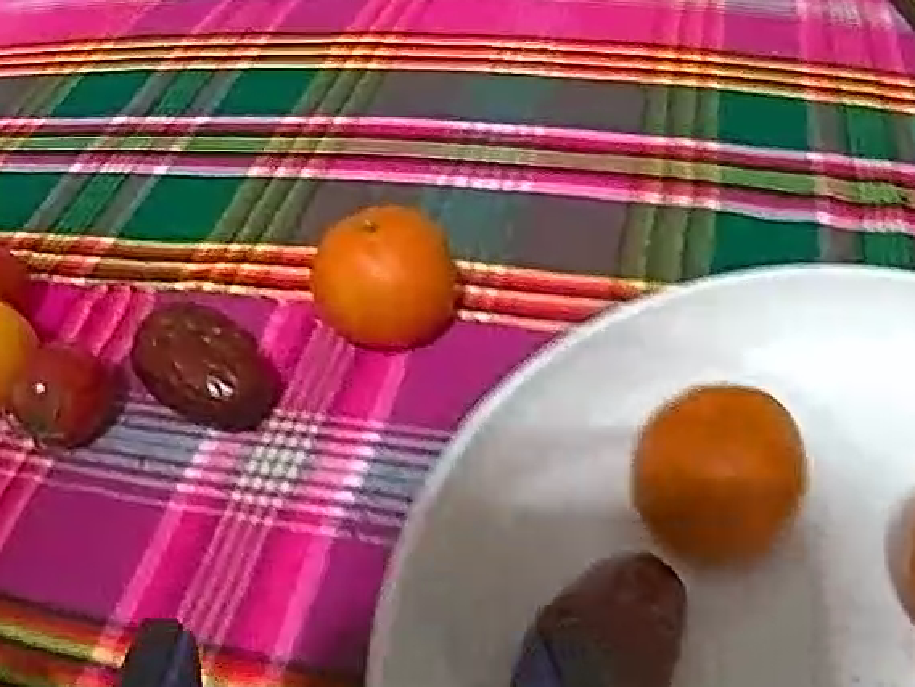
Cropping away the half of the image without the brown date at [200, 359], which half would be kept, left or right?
left
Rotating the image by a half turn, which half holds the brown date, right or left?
right
